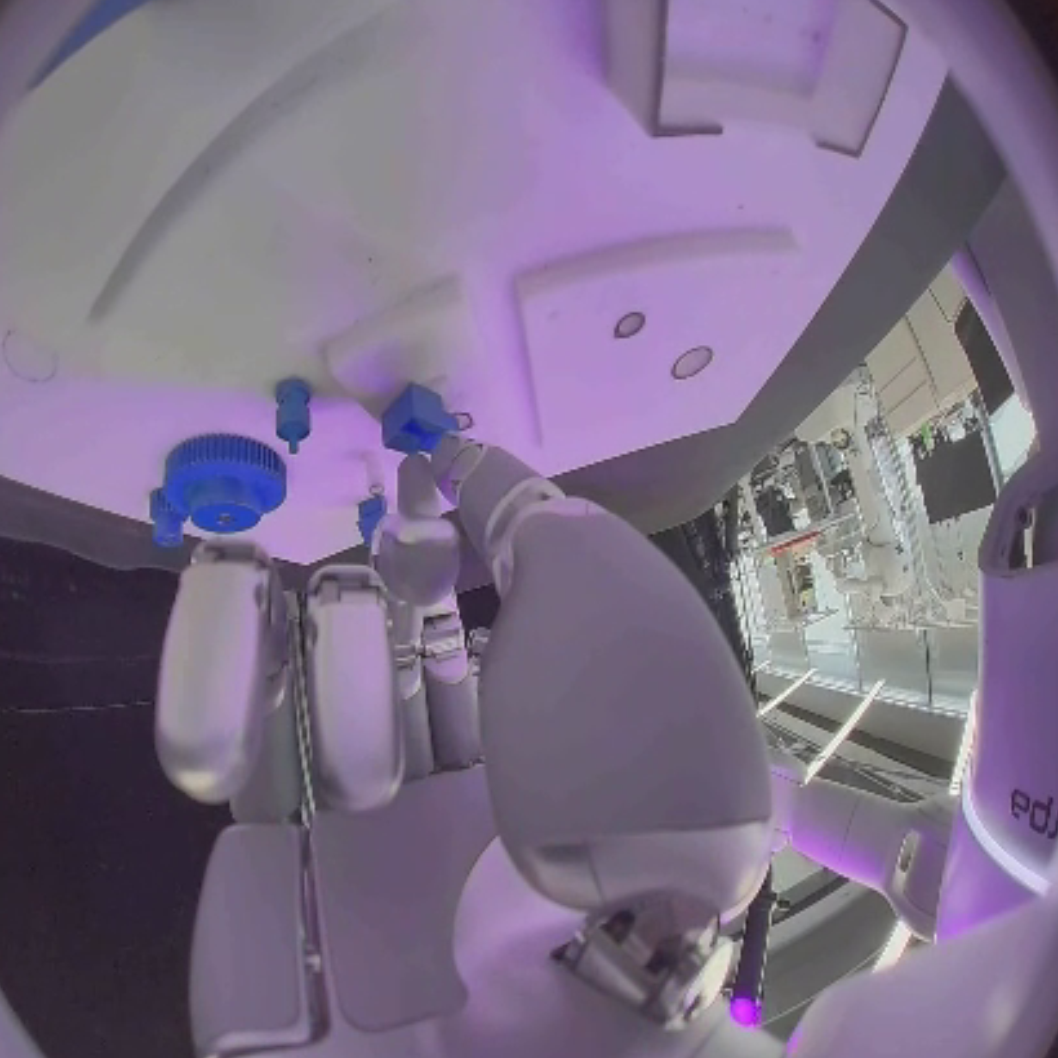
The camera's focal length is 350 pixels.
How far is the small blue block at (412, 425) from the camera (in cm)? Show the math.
True size ~ 2.6 cm
Opposite edges: (387, 447), (442, 400)
Size in the image = sqrt((442 - 387)**2 + (447 - 400)**2) = 72 px
Distance = focal length * true size / size in the image = 350 * 2.6 / 72 = 12.6 cm
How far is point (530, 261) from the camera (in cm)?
9.2
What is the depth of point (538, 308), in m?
0.101
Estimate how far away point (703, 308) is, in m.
0.106
